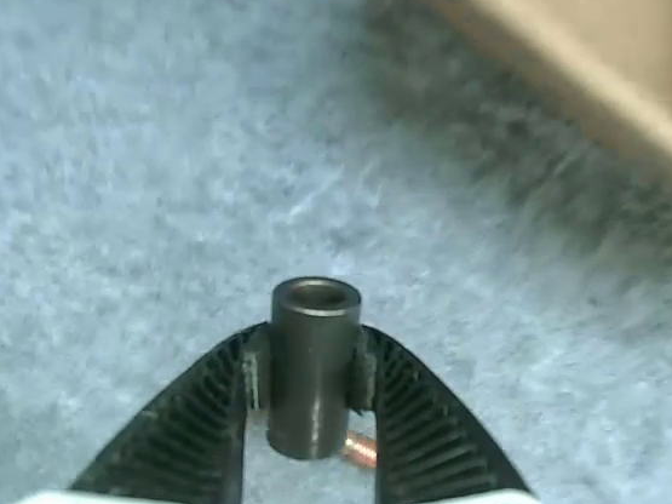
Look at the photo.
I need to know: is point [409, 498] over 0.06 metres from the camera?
Yes.

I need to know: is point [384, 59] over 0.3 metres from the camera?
No.

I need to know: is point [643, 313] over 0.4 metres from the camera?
No.

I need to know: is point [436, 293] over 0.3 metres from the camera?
No.

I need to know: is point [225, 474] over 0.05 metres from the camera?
Yes.

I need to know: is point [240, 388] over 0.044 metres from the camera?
Yes.

